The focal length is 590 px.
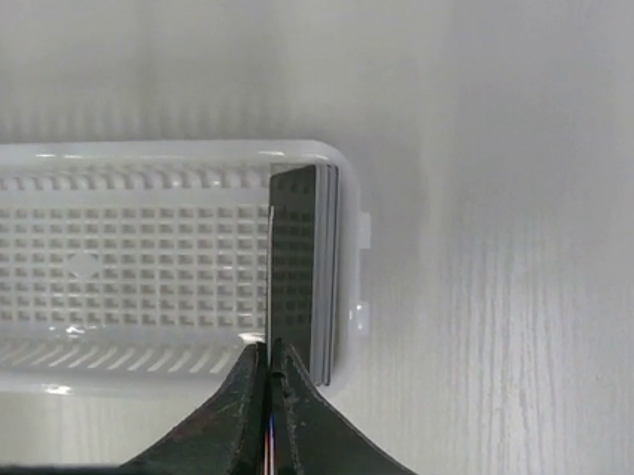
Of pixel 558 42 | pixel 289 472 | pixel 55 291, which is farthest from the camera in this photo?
pixel 55 291

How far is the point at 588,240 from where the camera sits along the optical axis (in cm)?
26.2

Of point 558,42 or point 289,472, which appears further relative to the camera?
point 558,42

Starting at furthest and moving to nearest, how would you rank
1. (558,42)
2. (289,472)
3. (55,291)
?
1. (55,291)
2. (558,42)
3. (289,472)

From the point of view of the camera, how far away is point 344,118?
0.271m

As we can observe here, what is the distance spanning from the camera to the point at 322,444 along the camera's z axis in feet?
0.272

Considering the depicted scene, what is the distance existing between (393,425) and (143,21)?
22.4 centimetres

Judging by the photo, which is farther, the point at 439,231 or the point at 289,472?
the point at 439,231

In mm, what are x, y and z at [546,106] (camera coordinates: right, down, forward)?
(100, -57, 263)

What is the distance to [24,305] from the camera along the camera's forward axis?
283 mm

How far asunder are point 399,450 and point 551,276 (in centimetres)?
10.5

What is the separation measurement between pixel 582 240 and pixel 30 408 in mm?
279

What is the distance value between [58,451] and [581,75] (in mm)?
306

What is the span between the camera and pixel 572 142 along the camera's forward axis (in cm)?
26.2

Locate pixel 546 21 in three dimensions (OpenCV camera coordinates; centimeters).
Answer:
(9.9, -9.3, 26.3)

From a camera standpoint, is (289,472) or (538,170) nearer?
(289,472)

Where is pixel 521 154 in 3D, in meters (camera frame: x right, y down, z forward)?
(0.090, -0.036, 0.264)

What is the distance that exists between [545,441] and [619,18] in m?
0.187

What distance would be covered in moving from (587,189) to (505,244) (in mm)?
42

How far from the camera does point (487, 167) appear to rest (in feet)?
0.871

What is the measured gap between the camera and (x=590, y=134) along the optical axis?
26.2 centimetres

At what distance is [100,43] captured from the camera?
281 mm

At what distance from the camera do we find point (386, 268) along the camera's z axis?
0.884ft
